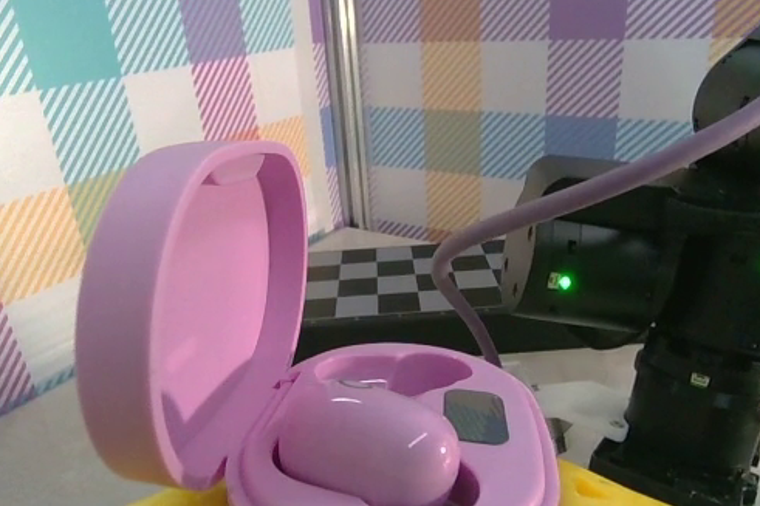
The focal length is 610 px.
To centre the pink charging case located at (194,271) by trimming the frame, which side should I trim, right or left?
right
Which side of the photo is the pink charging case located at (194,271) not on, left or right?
right
